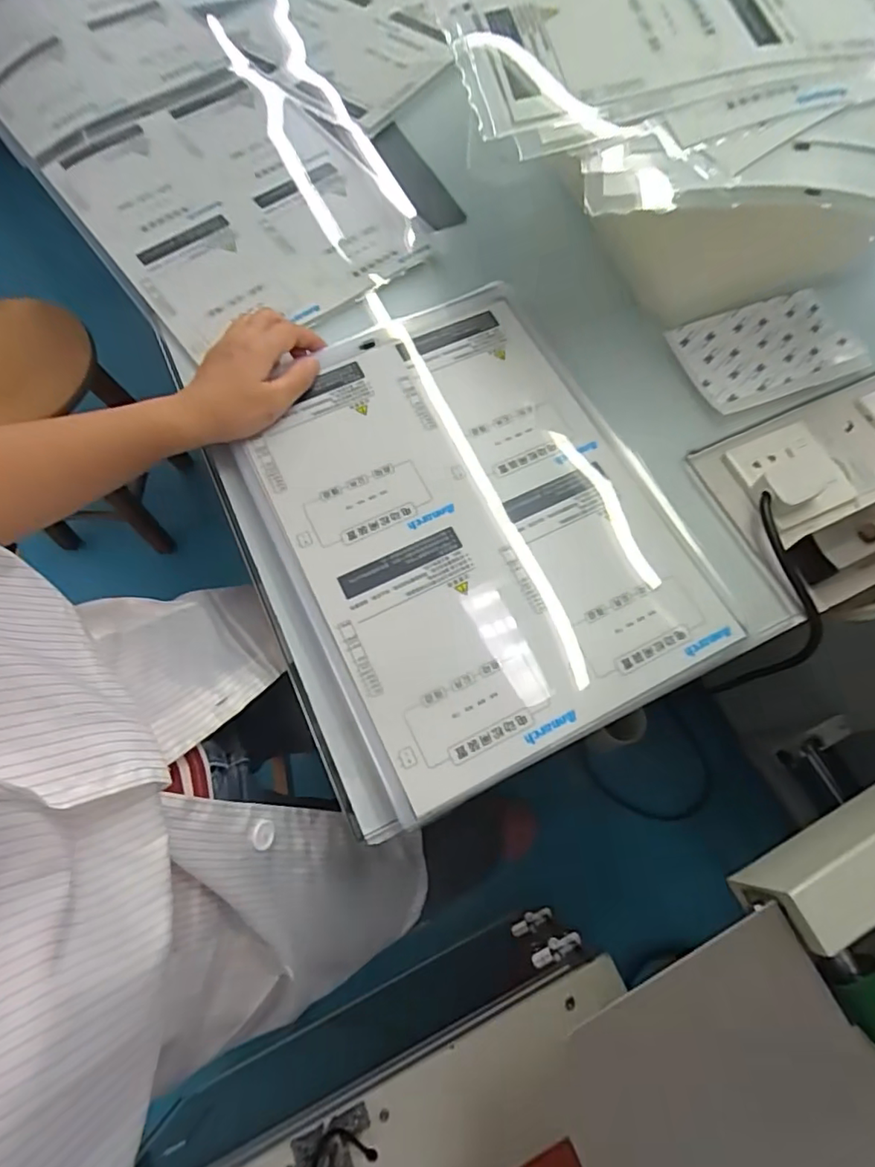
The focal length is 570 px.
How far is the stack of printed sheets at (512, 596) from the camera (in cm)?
46.1
